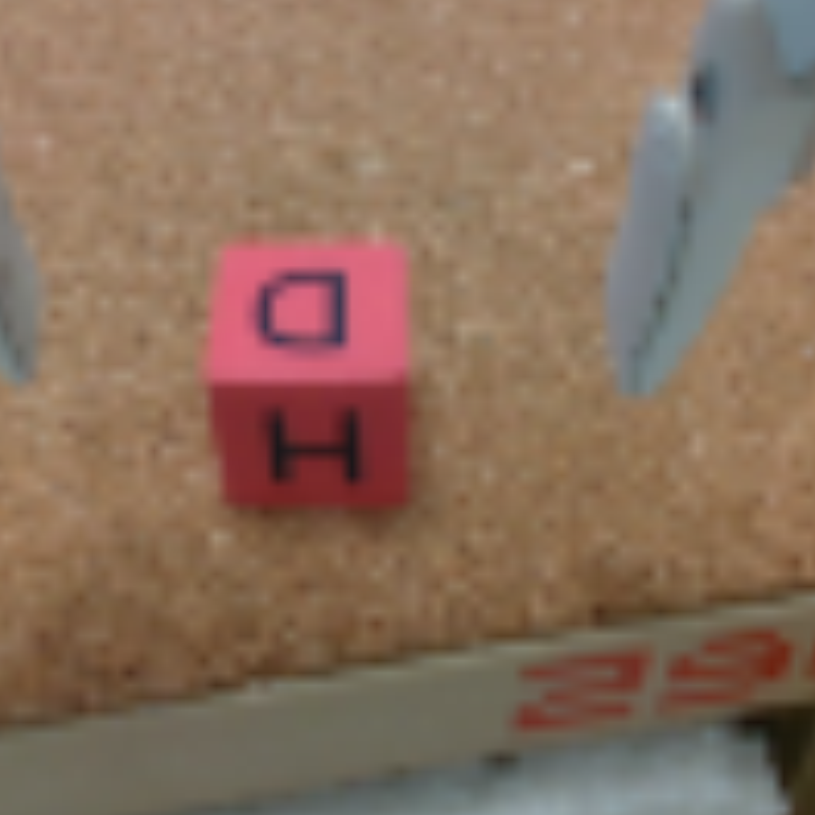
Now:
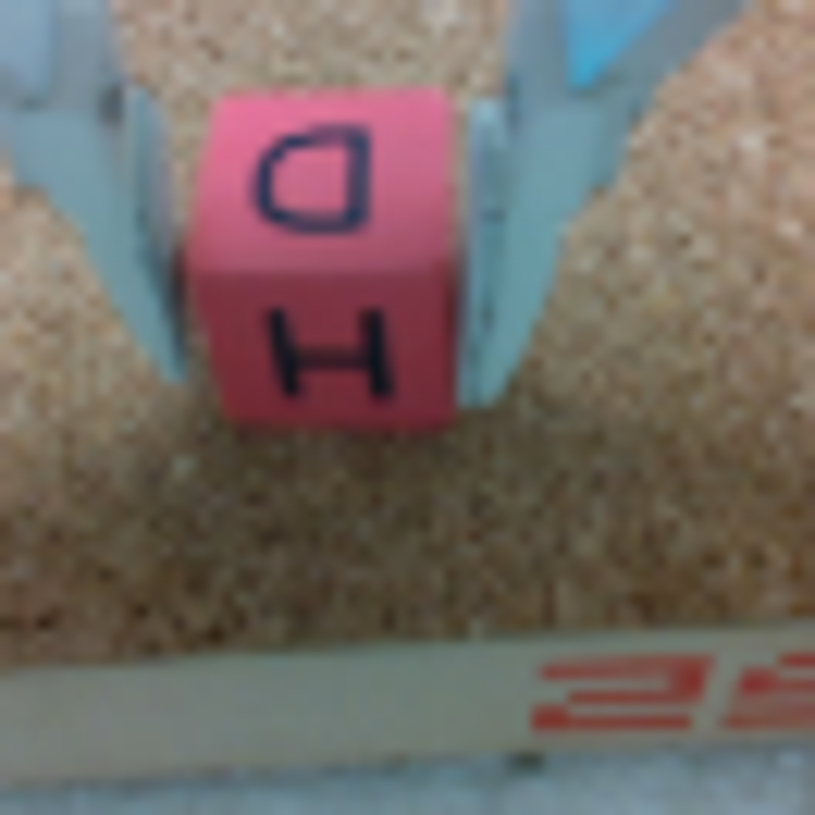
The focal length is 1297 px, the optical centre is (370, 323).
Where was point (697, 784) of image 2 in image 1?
[641, 764]
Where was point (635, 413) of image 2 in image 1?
[571, 468]
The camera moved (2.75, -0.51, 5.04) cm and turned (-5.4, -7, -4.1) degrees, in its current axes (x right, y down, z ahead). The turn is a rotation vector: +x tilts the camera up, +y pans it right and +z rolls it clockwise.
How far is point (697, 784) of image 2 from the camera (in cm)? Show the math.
Same point in image 1: (641, 764)
Lens distortion: small
Without the rotation = (641, 764) rotated by (5.4, 7, 4.1) degrees = (773, 667)
Shift in y = 667 - 784 = -117 px
Pixels from centre = 667 - 323 = 344 px
Depth = (focal length × move down - pixels from centre × move ahead) / shift = (1297 × (-0.51) - 344 × 5.04) / (-117) = (-661.47 - 1733.76) / (-117) = -2395.23 / (-117) = 20.5 cm
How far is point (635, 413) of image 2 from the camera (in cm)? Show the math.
Same point in image 1: (571, 468)
Lens distortion: small
Without the rotation = (571, 468) rotated by (5.4, 7, 4.1) degrees = (728, 367)
Shift in x = 728 - 635 = 93 px
Pixels from centre = 728 - 370 = 358 px
Depth = (focal length × move right - pixels from centre × move ahead) / shift = (1297 × 2.75 - 358 × 5.04) / 93 = (3566.75 - 1804.32) / 93 = 1762.43 / 93 = 19.0 cm
